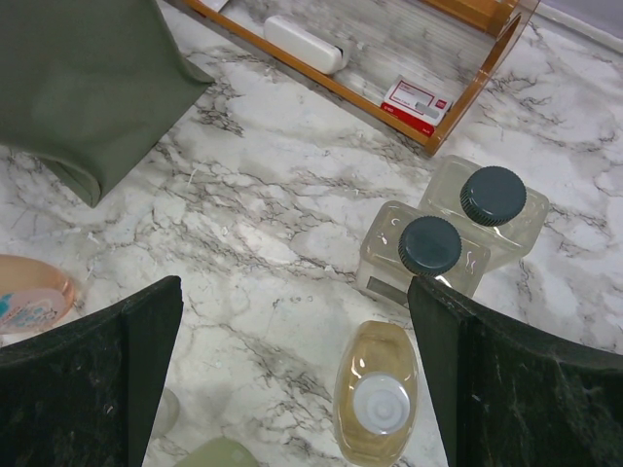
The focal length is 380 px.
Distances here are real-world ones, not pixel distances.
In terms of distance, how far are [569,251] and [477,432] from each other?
373 mm

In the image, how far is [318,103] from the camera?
0.459 meters

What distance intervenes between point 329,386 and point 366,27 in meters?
0.427

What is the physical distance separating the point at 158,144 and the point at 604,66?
53.5 cm

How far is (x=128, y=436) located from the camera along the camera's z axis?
0.340 ft

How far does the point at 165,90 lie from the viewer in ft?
1.427

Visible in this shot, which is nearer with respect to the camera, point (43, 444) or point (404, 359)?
point (43, 444)

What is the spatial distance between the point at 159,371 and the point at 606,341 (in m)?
0.413

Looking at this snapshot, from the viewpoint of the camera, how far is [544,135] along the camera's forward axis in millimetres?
424

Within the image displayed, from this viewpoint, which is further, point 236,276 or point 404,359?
point 236,276

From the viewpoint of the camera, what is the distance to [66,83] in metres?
0.329

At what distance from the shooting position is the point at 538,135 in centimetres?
42.4

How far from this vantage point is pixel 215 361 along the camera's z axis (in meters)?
0.391

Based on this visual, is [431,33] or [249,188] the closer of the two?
[249,188]

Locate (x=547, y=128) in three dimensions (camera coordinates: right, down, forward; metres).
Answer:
(0.263, -0.120, 0.426)

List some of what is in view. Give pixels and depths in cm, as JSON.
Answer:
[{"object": "white bar", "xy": [304, 44], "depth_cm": 43.5}, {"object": "small red-and-white box", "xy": [419, 99], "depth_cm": 42.3}, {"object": "amber bottle", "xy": [377, 389], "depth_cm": 20.1}]

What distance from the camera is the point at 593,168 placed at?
40.9cm

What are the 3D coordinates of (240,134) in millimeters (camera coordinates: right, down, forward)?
(-86, -120, 456)
